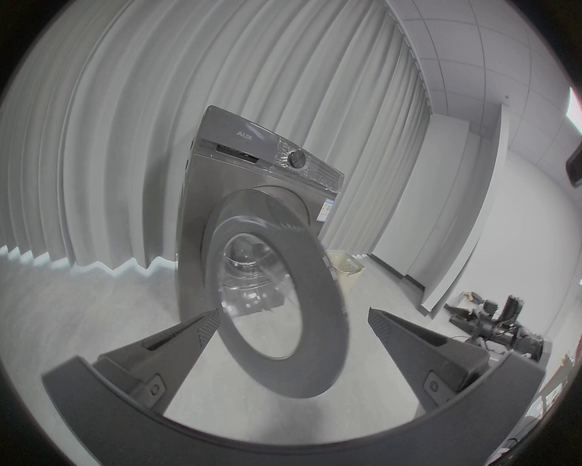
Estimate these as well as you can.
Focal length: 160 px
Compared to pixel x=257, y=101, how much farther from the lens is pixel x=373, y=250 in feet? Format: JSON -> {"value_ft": 6.3}
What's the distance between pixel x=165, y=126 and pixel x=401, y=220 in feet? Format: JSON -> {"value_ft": 9.7}
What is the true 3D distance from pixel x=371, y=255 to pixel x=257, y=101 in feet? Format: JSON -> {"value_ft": 9.2}
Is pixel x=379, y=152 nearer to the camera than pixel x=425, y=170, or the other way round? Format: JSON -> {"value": "pixel x=379, y=152"}
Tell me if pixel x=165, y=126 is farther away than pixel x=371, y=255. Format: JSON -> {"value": false}
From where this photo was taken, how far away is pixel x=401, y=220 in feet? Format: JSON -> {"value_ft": 7.4}
